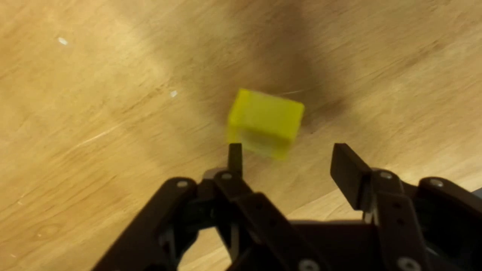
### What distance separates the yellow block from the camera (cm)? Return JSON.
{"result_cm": 17}

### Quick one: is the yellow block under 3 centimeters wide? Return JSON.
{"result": false}

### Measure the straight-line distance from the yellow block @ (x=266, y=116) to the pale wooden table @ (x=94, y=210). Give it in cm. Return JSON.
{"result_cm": 18}

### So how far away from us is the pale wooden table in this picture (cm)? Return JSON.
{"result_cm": 24}

